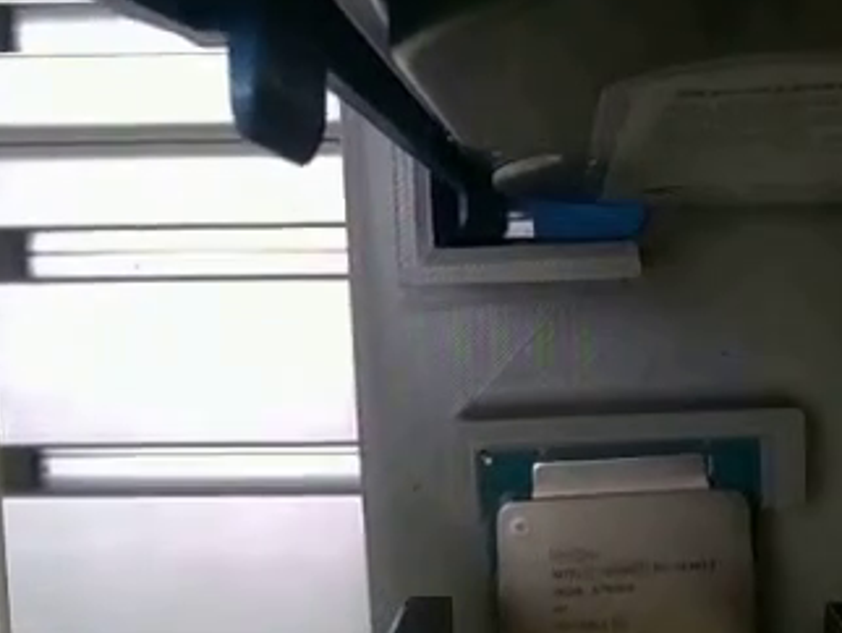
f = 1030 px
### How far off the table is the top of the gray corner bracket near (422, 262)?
4.4 cm

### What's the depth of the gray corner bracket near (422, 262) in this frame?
13.7 cm

